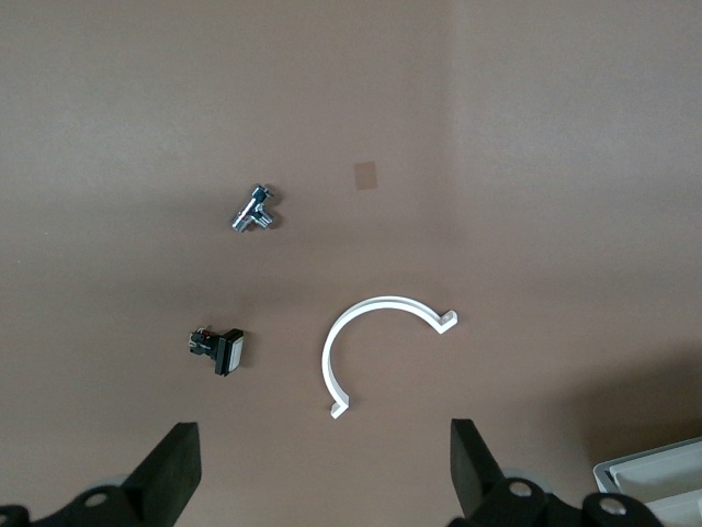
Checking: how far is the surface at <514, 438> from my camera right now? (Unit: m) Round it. 0.55 m
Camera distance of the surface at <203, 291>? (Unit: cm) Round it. 52 cm
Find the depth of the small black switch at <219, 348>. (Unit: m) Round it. 0.51 m
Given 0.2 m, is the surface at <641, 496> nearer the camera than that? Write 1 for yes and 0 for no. 0
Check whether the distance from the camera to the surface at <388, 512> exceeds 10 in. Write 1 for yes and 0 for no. 1
